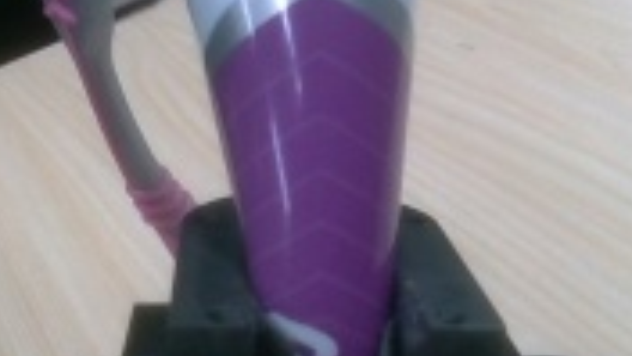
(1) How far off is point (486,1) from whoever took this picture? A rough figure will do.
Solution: 17in.
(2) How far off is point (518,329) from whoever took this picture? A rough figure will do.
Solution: 10in.
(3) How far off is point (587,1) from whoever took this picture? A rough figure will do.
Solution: 17in.
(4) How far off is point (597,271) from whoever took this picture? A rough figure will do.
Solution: 11in.
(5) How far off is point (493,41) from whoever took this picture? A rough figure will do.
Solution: 16in.
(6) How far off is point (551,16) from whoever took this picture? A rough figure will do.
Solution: 16in.
